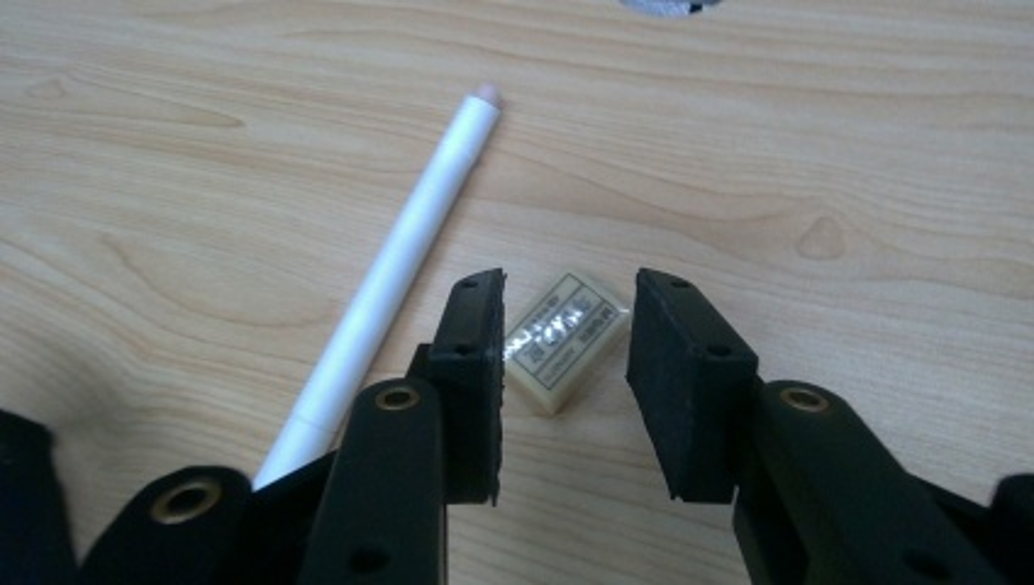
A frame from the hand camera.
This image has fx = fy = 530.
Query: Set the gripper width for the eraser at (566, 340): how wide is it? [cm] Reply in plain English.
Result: The real width of the eraser at (566, 340) is roughly 2.0cm.
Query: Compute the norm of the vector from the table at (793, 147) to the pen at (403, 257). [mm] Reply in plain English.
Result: Going straight from the table at (793, 147) to the pen at (403, 257) covers 123mm.
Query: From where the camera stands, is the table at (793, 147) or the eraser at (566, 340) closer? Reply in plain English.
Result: In the depth comparison of the table at (793, 147) and the eraser at (566, 340), the closer one is the eraser.
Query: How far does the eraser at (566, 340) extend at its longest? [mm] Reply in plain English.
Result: Physically, the eraser at (566, 340) is about 33mm in length.
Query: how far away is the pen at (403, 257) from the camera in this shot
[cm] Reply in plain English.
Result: From the lens, the pen at (403, 257) is about 15.3cm away.
